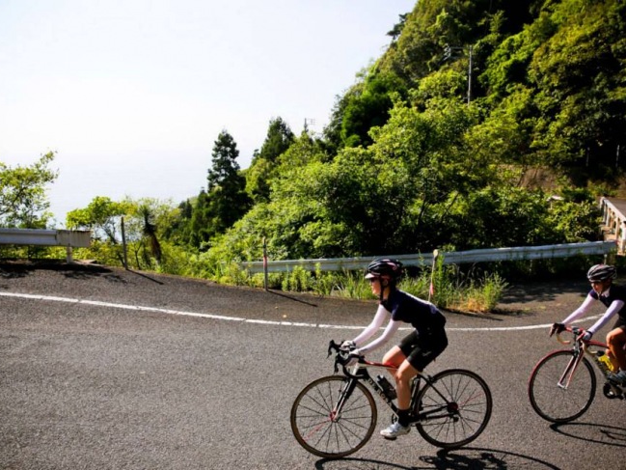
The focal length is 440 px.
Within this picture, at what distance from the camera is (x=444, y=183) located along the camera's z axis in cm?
1276

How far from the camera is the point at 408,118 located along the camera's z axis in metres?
12.6

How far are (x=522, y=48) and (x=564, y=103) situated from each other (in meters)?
14.4

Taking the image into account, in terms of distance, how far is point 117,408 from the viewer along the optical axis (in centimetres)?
500

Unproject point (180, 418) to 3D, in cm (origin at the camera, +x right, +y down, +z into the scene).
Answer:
(-143, 199, 482)

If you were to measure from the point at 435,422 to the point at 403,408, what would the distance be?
18.3 inches

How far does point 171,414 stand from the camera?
4.90m

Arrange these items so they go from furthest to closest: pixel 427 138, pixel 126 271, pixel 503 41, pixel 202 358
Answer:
pixel 503 41
pixel 427 138
pixel 126 271
pixel 202 358

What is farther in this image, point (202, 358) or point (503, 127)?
point (503, 127)

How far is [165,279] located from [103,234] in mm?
35643

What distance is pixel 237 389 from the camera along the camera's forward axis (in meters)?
5.42

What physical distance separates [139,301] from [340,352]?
5.58 metres

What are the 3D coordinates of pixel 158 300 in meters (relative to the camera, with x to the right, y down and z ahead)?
(-2.96, 1.26, 8.56)

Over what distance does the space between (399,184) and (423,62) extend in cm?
5963

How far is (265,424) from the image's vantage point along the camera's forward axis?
4.73m

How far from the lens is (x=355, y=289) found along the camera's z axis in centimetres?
949

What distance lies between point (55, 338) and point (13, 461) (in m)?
2.95

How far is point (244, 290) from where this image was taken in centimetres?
949

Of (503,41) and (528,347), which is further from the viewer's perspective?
(503,41)

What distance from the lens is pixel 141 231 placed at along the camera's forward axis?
48153mm

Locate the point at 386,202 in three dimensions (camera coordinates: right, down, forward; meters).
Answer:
(2.11, -0.94, 12.65)

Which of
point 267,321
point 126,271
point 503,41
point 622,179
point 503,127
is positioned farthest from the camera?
point 503,41

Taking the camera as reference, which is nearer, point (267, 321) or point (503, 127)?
point (267, 321)
